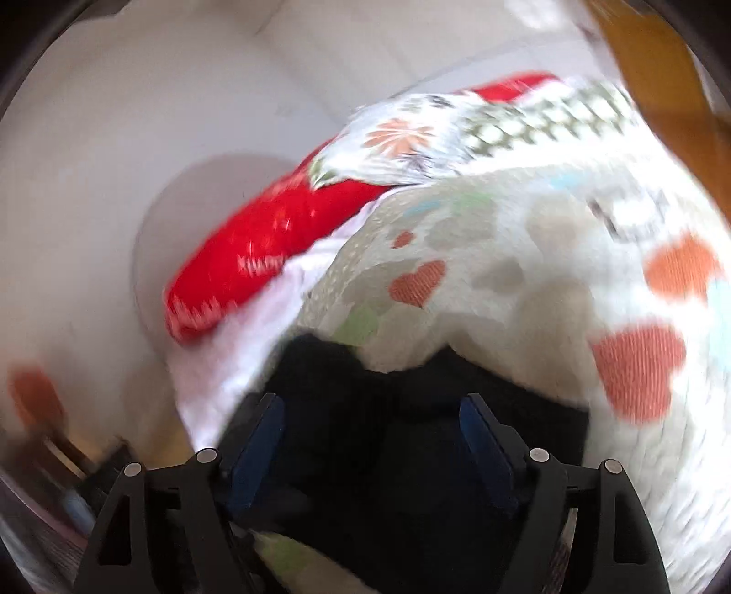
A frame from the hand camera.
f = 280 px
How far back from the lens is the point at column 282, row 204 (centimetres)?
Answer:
74.7 centimetres or so.
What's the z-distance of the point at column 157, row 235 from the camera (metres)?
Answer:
Depth: 1.206 metres.
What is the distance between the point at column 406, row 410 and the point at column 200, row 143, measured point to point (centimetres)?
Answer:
Around 195.8 centimetres.
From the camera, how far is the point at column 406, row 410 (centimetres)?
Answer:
It's about 22.9 centimetres away.
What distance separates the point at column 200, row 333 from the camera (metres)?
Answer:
It's about 0.899 metres away.
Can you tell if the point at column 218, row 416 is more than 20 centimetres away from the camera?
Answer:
yes
